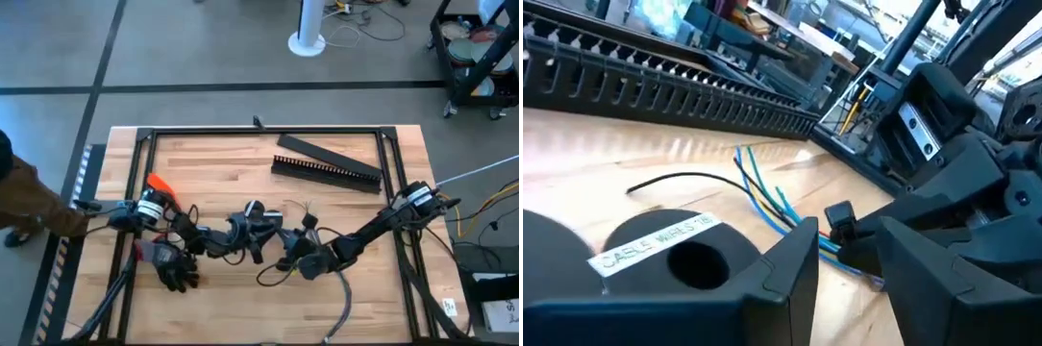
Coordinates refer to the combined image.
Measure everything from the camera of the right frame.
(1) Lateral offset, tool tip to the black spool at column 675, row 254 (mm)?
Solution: 71mm to the left
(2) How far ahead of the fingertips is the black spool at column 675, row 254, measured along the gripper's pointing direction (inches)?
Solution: about 0.5in
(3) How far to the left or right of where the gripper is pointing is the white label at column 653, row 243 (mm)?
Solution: 77mm to the left
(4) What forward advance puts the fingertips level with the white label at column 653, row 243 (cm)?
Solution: about 1.0cm
